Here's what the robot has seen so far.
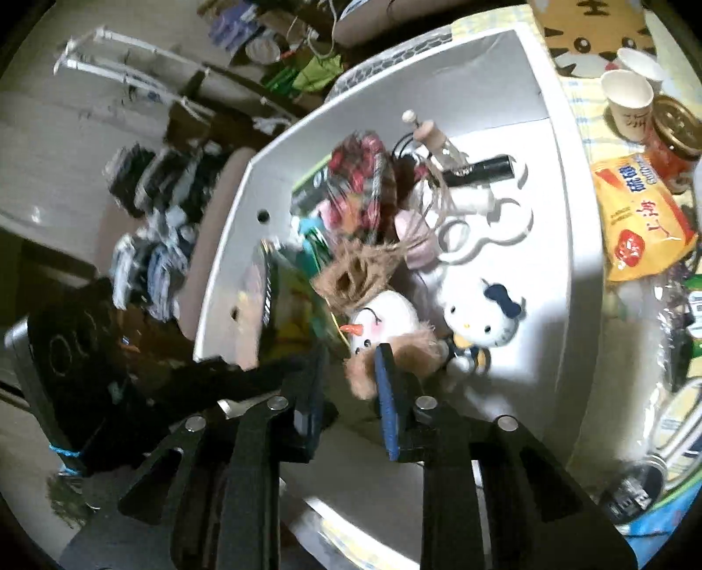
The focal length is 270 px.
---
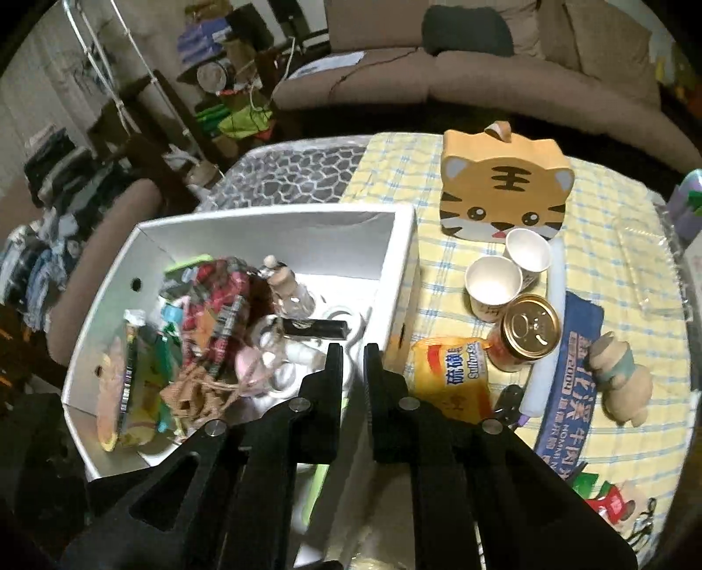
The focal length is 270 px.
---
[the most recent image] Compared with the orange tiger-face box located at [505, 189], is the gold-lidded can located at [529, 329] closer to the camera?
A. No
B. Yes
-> B.
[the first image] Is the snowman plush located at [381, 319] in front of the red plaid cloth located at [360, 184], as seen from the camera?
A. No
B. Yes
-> B.
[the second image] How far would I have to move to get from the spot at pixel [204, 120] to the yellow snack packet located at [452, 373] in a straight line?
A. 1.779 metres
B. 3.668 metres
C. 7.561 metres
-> A.
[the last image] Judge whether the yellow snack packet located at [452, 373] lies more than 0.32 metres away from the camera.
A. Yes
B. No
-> B.
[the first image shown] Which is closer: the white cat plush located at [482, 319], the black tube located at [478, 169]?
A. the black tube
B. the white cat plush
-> B.
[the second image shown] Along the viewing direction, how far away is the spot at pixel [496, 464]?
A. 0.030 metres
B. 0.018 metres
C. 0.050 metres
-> C.
